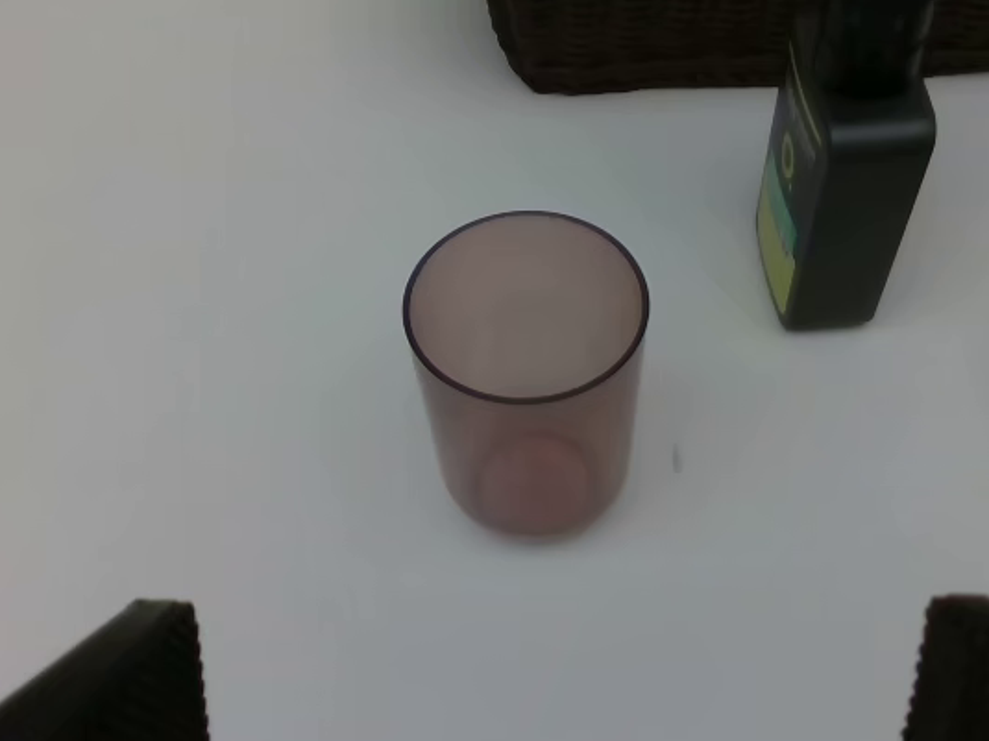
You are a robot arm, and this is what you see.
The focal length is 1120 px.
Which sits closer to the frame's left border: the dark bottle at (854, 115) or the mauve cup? The mauve cup
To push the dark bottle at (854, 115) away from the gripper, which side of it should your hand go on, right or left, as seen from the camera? Left
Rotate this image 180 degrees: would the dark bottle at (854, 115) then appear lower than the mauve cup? Yes
